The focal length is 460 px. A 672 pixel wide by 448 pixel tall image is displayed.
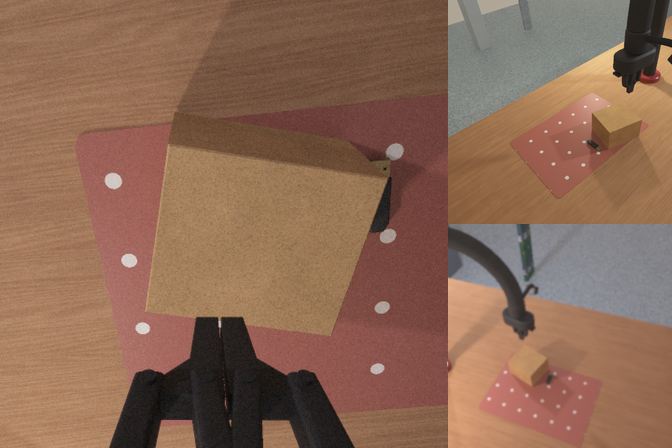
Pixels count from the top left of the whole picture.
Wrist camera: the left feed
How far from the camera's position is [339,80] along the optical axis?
0.269 m

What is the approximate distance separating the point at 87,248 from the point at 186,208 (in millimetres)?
116

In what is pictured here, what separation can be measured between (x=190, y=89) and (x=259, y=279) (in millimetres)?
116

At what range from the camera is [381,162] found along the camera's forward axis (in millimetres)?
284

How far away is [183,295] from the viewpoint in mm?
244

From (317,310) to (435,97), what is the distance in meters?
0.142

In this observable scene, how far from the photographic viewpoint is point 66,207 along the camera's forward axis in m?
0.294

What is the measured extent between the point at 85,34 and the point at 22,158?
0.084 meters

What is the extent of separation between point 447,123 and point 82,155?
221 millimetres

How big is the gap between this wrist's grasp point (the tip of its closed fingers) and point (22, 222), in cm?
20.0

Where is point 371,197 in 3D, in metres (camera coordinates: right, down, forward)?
(0.070, -0.013, 0.225)

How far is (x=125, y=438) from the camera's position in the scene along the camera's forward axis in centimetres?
10.2

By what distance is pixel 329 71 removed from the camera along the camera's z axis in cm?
26.6

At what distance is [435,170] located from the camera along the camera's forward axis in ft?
0.968

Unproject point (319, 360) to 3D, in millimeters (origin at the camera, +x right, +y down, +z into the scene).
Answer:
(73, 105, 359)

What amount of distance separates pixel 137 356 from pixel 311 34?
252 millimetres

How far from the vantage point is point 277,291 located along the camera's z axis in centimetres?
24.6

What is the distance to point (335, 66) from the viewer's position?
0.870 feet

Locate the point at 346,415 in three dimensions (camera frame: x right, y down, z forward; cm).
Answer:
(10.1, 15.9, 38.7)
